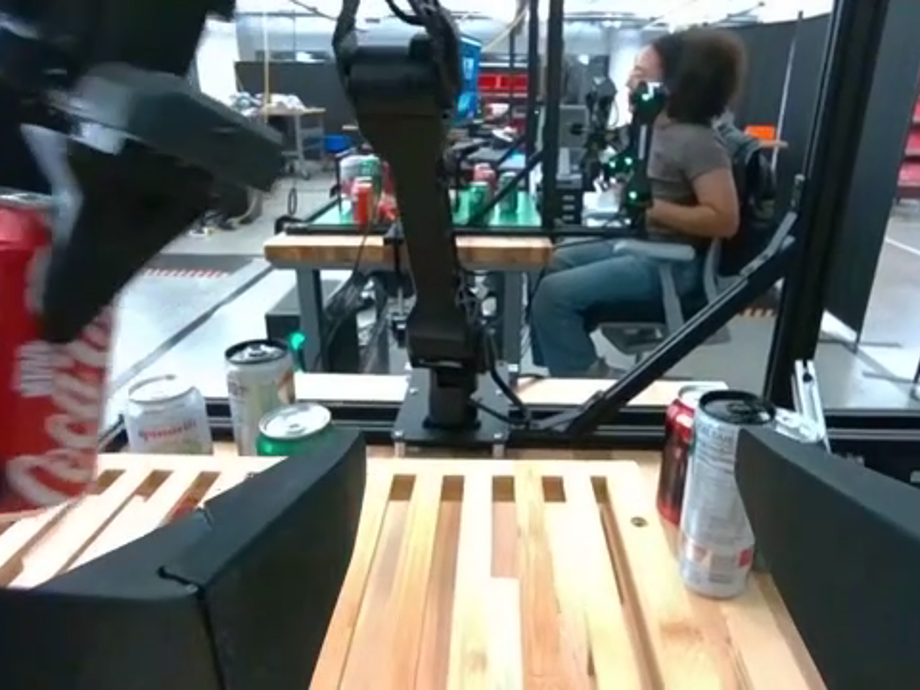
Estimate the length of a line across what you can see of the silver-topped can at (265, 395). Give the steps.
Real size ≈ 5.2 cm
Opposite edges: (230, 399), (293, 393)
Size in the image = √((293 - 230)² + (399 - 393)²) = 63 px
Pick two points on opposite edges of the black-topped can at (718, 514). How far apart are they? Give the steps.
Real size ≈ 16.2 cm
Opposite edges: (706, 594), (739, 391)
Size in the image = √((739 - 706)² + (594 - 391)²) = 206 px
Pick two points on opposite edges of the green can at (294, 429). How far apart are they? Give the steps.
Real size ≈ 5.5 cm
Opposite edges: (259, 429), (330, 429)
Size in the image = 330 - 259 = 71 px
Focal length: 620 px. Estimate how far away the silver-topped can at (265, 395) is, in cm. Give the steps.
Distance from the camera = focal length · real size / size in the image = 620 · 5.2 / 63 = 51.2 cm
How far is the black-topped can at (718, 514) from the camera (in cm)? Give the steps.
Distance from the camera = focal length · real size / size in the image = 620 · 16.2 / 206 = 48.8 cm
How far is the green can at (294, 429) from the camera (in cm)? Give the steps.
Distance from the camera = focal length · real size / size in the image = 620 · 5.5 / 71 = 48.0 cm
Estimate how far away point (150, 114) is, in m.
0.18
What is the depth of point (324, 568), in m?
0.09
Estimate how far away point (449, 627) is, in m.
0.25
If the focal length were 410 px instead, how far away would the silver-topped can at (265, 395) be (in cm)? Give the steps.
Distance from the camera = focal length · real size / size in the image = 410 · 5.2 / 63 = 33.8 cm
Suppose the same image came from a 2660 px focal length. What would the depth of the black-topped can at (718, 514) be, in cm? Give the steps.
Distance from the camera = focal length · real size / size in the image = 2660 · 16.2 / 206 = 209.2 cm
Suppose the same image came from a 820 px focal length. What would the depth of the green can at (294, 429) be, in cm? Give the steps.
Distance from the camera = focal length · real size / size in the image = 820 · 5.5 / 71 = 63.5 cm
